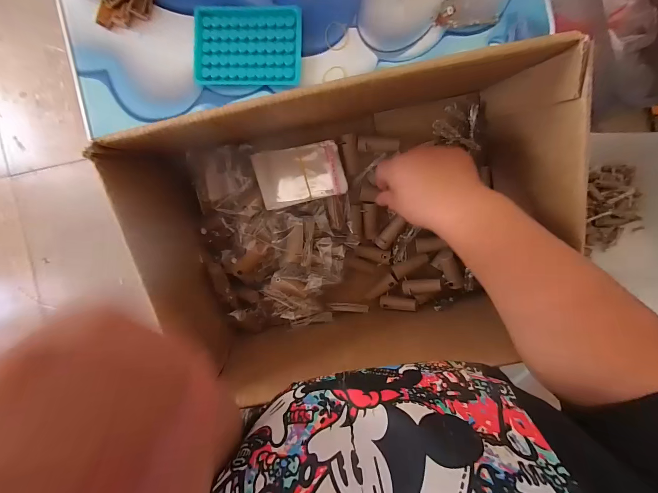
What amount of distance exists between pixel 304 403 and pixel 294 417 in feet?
0.04

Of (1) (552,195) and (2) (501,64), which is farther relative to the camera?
(1) (552,195)

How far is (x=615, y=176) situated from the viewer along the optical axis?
792 mm

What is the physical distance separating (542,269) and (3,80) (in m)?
1.57

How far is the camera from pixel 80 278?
108.1 cm

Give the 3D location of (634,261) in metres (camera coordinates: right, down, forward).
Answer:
(0.972, 0.048, 0.912)

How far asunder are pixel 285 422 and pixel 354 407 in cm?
5.6

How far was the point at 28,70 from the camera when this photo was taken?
99.1 cm

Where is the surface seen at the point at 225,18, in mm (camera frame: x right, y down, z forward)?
(-131, -286, 360)

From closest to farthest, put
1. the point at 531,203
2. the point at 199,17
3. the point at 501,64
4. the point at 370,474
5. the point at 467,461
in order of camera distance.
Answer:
the point at 467,461, the point at 370,474, the point at 501,64, the point at 531,203, the point at 199,17

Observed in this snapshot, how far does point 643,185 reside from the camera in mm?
833

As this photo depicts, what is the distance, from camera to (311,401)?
0.24 m

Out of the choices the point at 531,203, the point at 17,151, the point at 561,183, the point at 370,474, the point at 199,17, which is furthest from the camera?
the point at 17,151

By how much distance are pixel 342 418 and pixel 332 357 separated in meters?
0.12

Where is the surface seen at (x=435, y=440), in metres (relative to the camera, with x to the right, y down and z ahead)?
(0.071, 0.129, 0.191)

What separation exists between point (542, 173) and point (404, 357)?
0.773ft

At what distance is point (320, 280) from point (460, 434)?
21.3 centimetres

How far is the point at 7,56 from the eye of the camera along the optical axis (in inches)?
38.44

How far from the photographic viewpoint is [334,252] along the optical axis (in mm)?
375

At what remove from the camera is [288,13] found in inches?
13.98

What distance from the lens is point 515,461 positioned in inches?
6.82

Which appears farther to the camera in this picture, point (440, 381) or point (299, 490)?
point (440, 381)

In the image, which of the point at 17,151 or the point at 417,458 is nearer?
the point at 417,458
